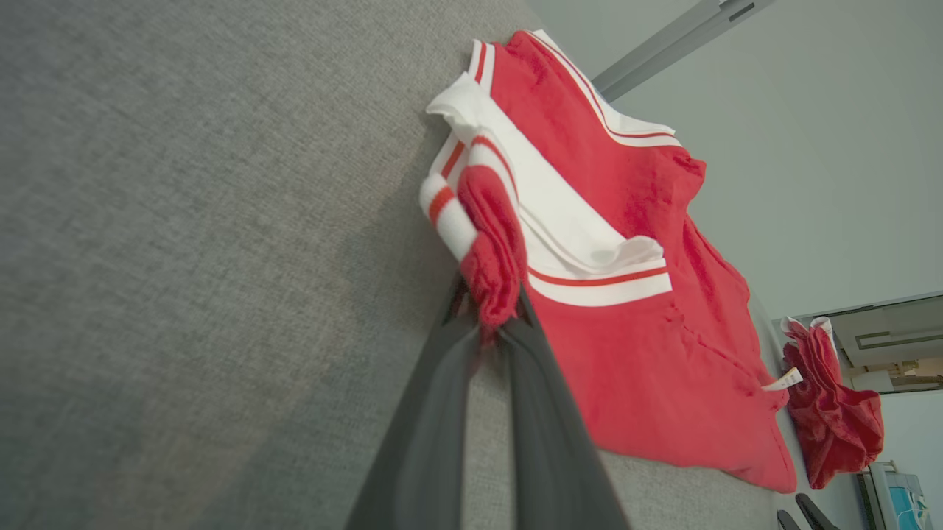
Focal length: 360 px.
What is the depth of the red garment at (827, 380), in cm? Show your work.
Physical size ≈ 16.1 cm
Edge pixels: (812, 328), (854, 472)
Apparent size = √((854 - 812)² + (472 - 328)²) = 150 px
Depth = focal length · physical size / apparent size = 360 · 16.1 / 150 = 38.6 cm
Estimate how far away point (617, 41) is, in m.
0.554
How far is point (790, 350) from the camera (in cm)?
43.7
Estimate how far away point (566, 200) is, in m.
0.171
